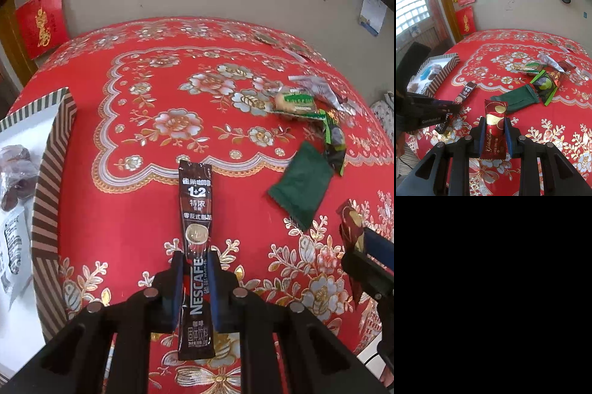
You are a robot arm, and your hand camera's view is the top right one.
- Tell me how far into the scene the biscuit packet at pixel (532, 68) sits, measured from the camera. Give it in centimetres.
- 19.8 centimetres
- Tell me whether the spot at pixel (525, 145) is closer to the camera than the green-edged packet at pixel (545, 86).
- yes
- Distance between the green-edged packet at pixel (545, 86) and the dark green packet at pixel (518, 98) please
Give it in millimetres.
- 62 millimetres
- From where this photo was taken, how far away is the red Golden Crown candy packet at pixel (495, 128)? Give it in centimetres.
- 11.1 centimetres
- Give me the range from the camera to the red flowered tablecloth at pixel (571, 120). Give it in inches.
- 5.7 inches
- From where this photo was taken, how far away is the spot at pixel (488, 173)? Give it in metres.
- 0.120 metres
